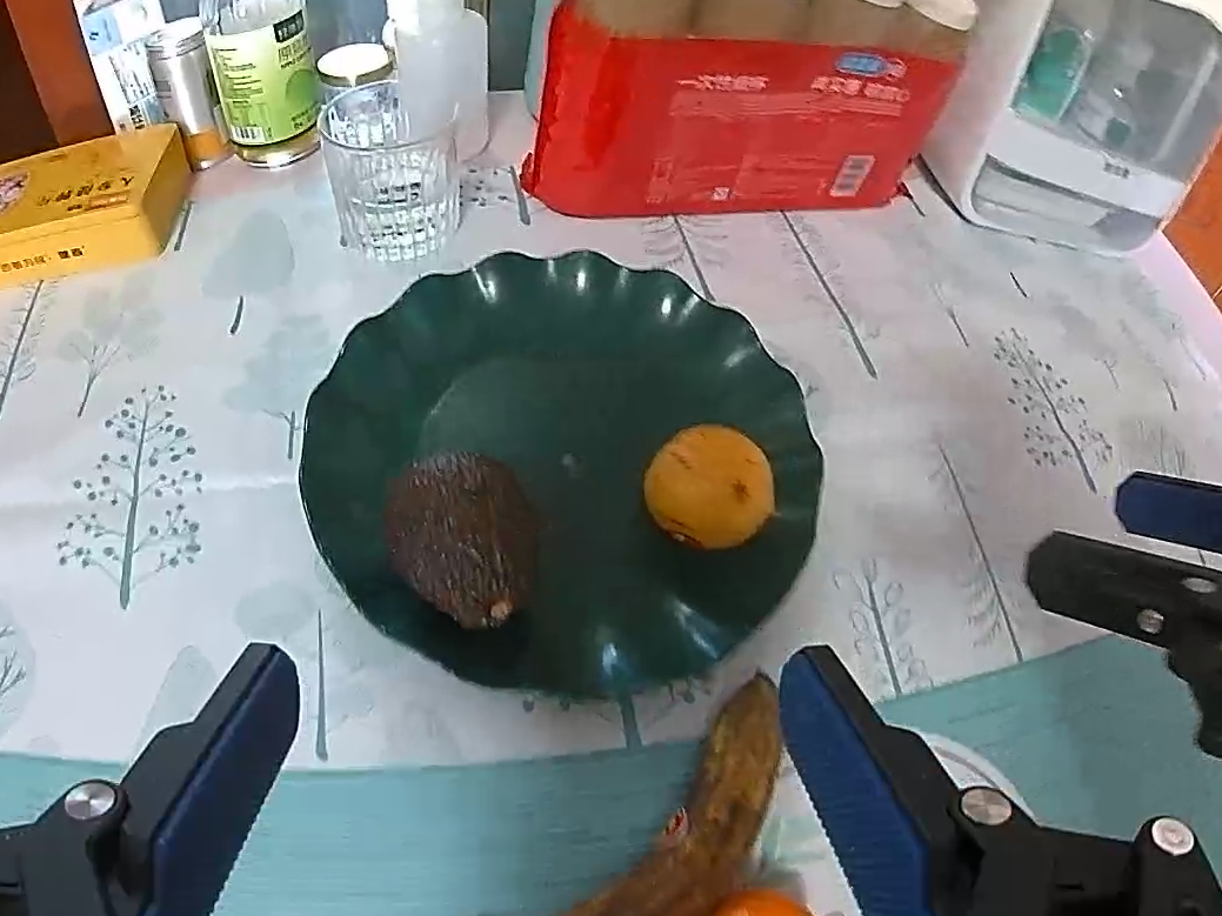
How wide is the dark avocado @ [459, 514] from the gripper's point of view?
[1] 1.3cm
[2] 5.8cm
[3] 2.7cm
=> 2
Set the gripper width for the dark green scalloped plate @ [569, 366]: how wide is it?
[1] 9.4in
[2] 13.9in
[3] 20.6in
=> 1
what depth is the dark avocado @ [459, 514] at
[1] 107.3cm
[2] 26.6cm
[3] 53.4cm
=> 2
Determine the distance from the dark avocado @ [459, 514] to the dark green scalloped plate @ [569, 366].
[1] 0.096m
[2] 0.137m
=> 2
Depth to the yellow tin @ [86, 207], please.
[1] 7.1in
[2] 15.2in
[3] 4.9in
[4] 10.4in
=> 2
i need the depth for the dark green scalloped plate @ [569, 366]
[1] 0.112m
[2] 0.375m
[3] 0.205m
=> 2
